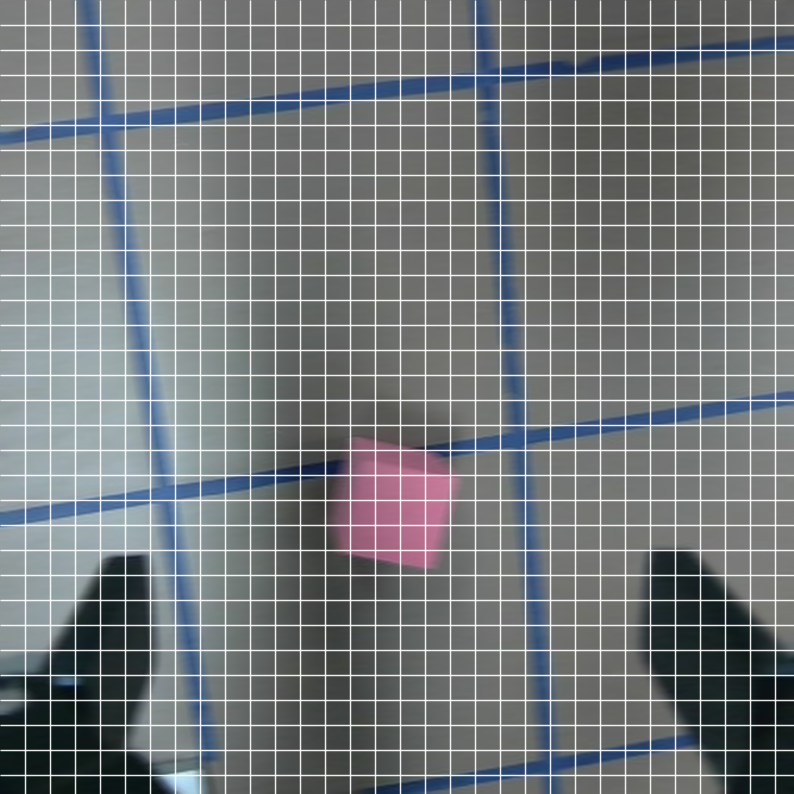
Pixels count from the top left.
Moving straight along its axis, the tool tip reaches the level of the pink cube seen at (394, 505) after 31.1 centimeters.
